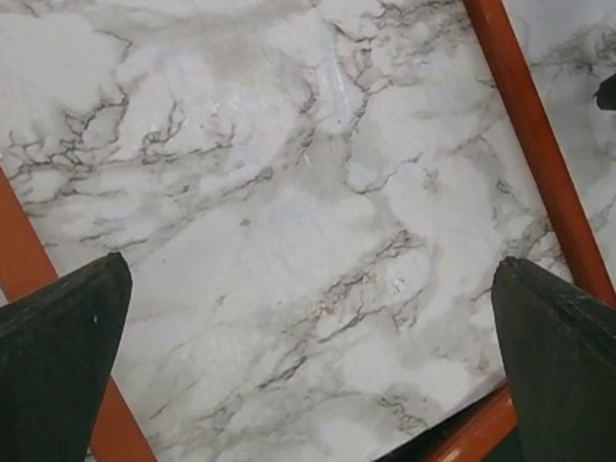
closer to camera: the surface at (28, 47) or the surface at (325, 310)?
It looks like the surface at (28, 47) is nearer.
Can you estimate how far the surface at (402, 434) is from the surface at (325, 310)?
Around 3.5 inches, point to point.
Figure out whether the surface at (436, 378) or the surface at (42, 389) is nearer the camera.
I'd say the surface at (42, 389).
Guess how far the surface at (40, 294) is from the lens.
Its depth is about 4.7 inches.
